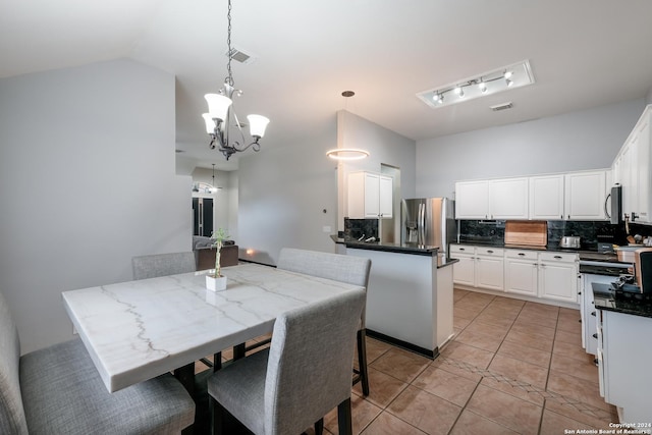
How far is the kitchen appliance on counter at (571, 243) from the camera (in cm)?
413.3
